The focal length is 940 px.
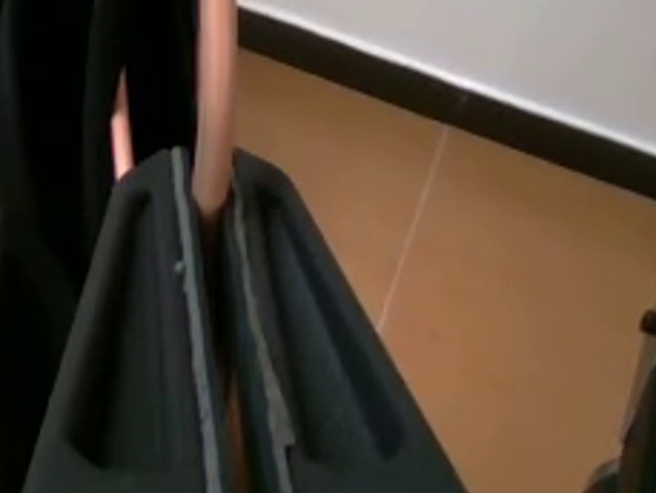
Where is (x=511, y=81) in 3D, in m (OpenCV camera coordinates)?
(0.293, -0.276, 1.628)

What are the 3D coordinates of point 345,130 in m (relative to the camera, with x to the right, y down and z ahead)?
(0.023, -0.204, 1.653)

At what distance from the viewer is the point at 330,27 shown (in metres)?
1.659

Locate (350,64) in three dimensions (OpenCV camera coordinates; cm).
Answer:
(3.3, -32.4, 167.7)

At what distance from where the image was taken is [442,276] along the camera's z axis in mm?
1500

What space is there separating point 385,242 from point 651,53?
1.588ft

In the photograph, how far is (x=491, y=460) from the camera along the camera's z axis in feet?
4.355

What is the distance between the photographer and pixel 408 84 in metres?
1.670

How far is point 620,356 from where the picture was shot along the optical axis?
146.7 cm

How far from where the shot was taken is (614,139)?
5.395ft

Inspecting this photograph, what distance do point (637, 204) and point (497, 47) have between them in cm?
35.1

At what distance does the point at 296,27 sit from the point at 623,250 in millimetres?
655

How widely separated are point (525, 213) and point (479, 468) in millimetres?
472

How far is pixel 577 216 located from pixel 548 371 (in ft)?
1.019

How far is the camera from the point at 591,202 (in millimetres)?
1645

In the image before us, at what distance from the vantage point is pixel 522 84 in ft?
5.341

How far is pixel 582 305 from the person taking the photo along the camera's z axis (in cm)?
151.3
